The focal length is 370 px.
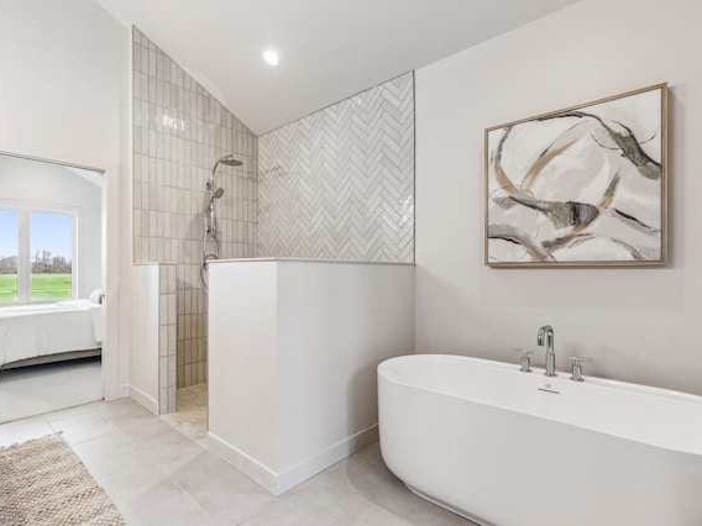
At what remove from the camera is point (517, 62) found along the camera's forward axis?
91.2 inches

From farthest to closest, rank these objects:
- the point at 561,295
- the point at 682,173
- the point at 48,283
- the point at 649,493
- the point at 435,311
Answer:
the point at 48,283, the point at 435,311, the point at 561,295, the point at 682,173, the point at 649,493

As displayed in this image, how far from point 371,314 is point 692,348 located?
64.7 inches

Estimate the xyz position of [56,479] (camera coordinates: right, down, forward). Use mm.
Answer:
(-1571, 1156, 1975)

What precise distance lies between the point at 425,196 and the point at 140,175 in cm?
250

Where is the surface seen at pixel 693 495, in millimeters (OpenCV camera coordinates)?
(1028, 699, 1124)

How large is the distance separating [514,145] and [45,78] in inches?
138

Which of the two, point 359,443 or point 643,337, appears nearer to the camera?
point 643,337

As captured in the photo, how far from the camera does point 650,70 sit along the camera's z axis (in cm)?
189

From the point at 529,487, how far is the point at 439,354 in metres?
1.06

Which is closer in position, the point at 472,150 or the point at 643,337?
the point at 643,337

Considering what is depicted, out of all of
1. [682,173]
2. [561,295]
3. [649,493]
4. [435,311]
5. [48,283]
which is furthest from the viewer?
[48,283]

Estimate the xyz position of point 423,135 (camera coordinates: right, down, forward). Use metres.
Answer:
(0.54, -0.95, 2.77)

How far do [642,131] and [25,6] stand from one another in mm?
4215

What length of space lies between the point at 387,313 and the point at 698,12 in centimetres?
222

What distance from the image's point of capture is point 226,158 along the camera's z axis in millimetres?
3656

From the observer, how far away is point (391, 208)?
2.97 metres

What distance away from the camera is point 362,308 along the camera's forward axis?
94.4 inches

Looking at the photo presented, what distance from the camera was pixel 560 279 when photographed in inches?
85.5

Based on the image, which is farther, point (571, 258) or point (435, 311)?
point (435, 311)

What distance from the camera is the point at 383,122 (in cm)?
300

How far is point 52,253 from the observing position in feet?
18.1

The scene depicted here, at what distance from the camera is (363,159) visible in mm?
3120
